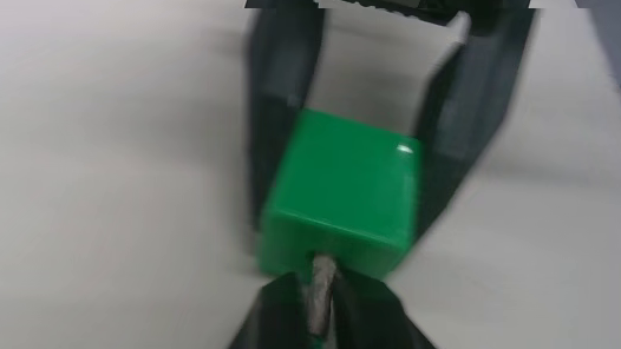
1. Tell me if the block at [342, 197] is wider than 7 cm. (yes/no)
no
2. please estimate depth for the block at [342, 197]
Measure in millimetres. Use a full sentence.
The block at [342, 197] lies at roughly 99 mm from the camera.
